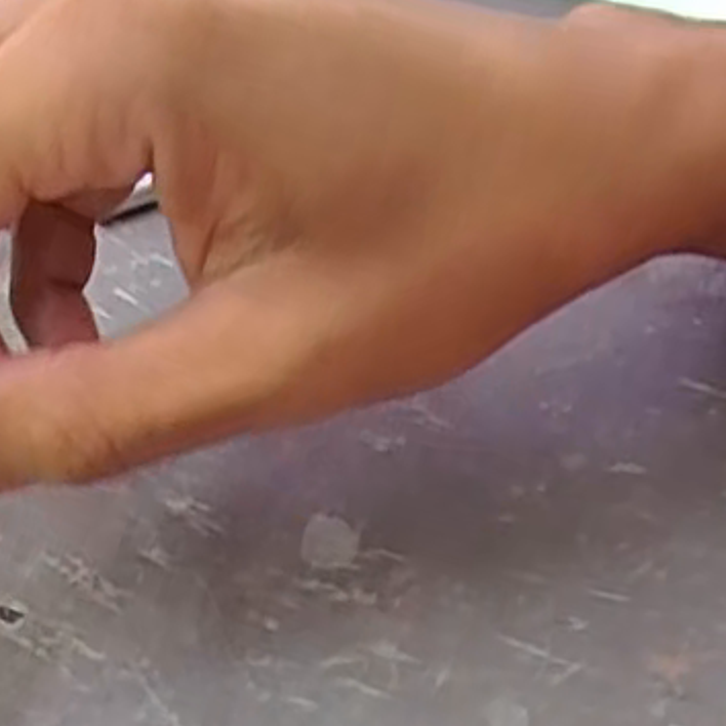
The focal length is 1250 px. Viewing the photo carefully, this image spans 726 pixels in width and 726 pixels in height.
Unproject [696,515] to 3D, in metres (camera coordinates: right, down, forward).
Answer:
(0.063, 0.029, 0.237)

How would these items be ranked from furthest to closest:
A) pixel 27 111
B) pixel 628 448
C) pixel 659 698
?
pixel 628 448
pixel 659 698
pixel 27 111

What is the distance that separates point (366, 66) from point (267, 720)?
105mm

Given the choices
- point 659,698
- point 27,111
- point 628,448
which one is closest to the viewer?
point 27,111

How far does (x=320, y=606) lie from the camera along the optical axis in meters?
0.217

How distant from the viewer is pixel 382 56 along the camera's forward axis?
168mm

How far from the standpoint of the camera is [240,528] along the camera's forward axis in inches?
8.96

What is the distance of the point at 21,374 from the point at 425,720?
0.282 feet

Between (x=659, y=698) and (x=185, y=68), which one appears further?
(x=659, y=698)

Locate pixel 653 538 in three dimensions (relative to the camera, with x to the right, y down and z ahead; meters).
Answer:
(0.054, 0.032, 0.233)

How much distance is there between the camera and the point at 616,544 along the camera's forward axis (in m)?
0.232

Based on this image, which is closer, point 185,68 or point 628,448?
point 185,68

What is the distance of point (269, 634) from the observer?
21.3cm

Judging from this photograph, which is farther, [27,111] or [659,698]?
[659,698]

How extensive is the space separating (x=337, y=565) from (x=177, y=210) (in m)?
0.080

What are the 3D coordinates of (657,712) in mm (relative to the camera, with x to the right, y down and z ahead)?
(48, 57, 208)

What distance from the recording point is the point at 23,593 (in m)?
0.214

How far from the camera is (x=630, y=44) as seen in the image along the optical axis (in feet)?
0.652

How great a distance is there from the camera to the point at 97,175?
0.163m

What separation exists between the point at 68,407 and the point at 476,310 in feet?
0.192

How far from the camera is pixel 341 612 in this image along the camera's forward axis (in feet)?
0.709

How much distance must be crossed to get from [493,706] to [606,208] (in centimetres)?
8.3

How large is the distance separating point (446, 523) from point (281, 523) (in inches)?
1.18
